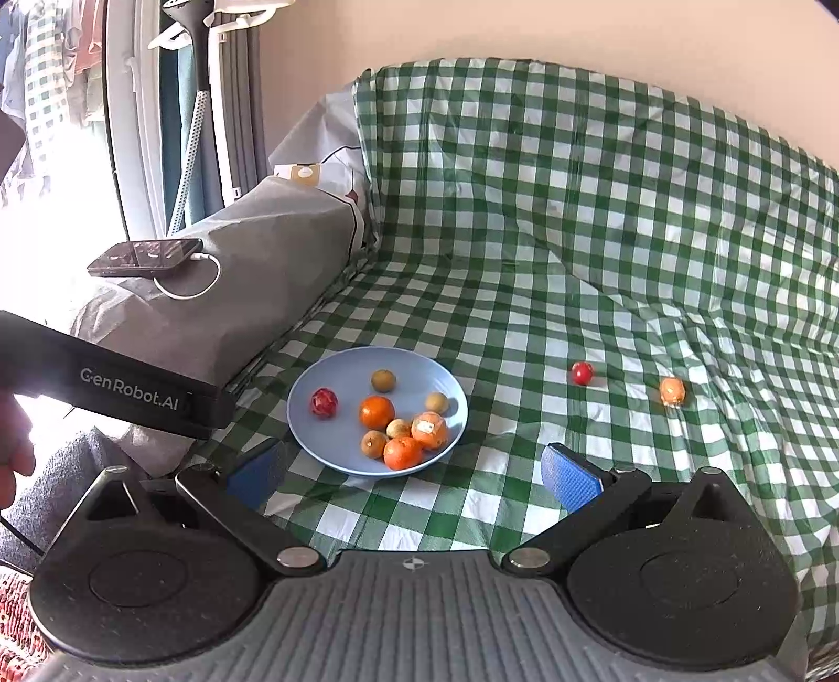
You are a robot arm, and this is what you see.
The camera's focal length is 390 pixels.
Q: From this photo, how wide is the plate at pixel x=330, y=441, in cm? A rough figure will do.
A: It's about 19 cm across.
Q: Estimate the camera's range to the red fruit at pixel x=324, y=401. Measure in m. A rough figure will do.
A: Roughly 0.41 m.
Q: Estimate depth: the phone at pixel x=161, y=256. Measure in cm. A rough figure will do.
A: Maybe 38 cm.
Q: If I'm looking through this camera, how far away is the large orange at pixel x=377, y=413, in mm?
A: 406 mm or so.
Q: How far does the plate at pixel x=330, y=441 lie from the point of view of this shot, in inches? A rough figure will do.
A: About 16 in.
